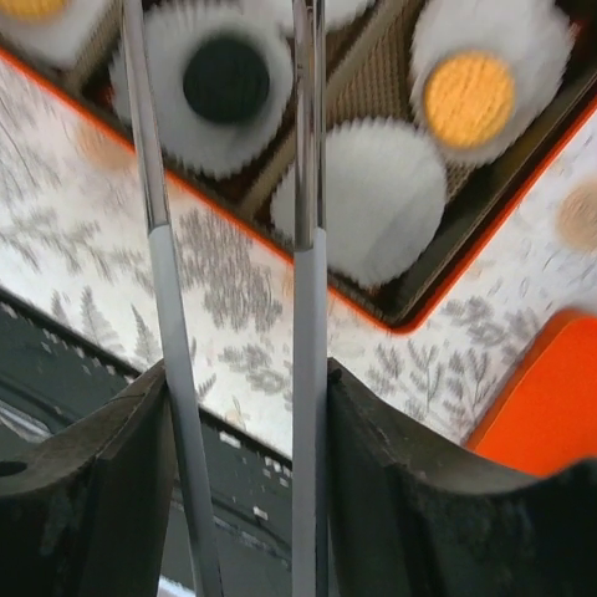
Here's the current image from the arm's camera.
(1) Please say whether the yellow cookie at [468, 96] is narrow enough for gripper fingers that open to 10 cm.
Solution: yes
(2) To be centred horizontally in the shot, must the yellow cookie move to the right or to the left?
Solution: left
